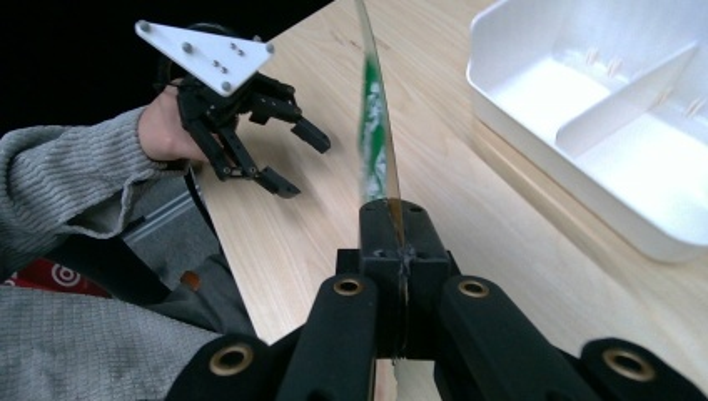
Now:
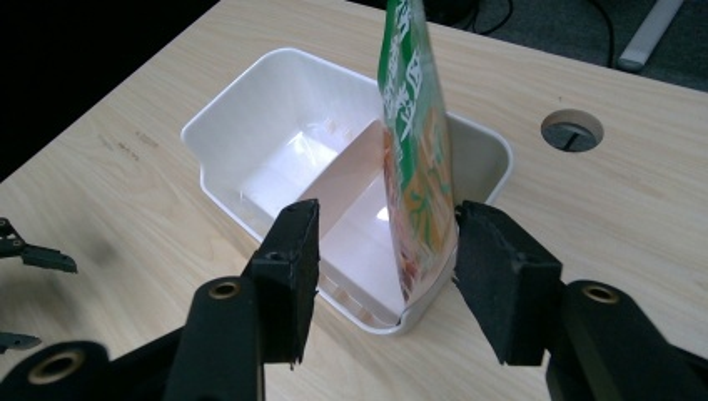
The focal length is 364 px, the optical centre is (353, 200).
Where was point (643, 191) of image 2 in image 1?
out of view
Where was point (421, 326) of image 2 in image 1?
[691, 265]
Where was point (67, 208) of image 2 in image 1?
[300, 86]
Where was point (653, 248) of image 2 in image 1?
out of view
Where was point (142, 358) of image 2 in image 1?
on the gripper
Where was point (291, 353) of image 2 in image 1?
on the gripper
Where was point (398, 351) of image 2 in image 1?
[659, 280]
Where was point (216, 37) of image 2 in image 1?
out of view
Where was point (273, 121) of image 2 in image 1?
[538, 36]
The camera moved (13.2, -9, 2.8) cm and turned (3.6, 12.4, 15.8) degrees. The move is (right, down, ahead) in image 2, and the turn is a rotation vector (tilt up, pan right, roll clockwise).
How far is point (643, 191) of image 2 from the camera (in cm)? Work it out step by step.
Match in image 1: out of view, so can't triangulate
Depth ≈ 27.9 cm
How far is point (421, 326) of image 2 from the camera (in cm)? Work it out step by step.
Match in image 1: (691, 265)
Lens distortion: small
With the camera's turn undone = (691, 265) rotated by (-3.6, -12.4, -15.8) degrees = (576, 206)
Disparity in x = 576 − 421 = 155 px
Pixels from centre = 576 − 353 = 223 px
Depth = (focal length × move right − pixels from centre × move ahead) ÷ disparity = (364 × 13.2 − 223 × 2.8) ÷ 155 = (4804.8 − 624.4) ÷ 155 = 4180.4 ÷ 155 = 27.0 cm
